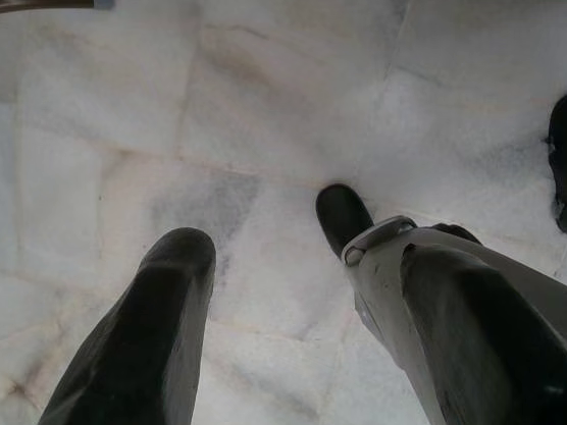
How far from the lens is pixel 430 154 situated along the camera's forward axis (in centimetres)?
59.0

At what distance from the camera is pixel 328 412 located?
2.197 feet

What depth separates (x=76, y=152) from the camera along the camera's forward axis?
641 millimetres

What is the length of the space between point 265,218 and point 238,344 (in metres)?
0.21

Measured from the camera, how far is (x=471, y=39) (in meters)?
0.55

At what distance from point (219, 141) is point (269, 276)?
8.73 inches

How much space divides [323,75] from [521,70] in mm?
261

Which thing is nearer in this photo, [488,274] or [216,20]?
[488,274]

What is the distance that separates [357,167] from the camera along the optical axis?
0.60 metres

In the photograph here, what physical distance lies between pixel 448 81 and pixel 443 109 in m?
0.04

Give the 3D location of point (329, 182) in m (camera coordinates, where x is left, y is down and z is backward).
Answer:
(-0.068, -0.044, -0.614)

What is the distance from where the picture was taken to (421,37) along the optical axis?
552 mm

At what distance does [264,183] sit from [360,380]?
345 millimetres

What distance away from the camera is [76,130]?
24.84 inches

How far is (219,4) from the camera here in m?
0.57

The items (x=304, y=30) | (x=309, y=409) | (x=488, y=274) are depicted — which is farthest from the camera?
(x=309, y=409)

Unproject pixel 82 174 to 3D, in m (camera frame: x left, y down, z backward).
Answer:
(0.321, -0.060, -0.645)

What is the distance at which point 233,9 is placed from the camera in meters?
0.57

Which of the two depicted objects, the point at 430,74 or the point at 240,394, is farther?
the point at 240,394

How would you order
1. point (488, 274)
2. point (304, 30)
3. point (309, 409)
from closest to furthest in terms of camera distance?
point (488, 274)
point (304, 30)
point (309, 409)

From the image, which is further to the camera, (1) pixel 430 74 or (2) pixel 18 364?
(2) pixel 18 364

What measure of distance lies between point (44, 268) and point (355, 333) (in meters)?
0.53

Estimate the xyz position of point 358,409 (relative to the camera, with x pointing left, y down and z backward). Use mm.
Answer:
(-120, 315, -663)
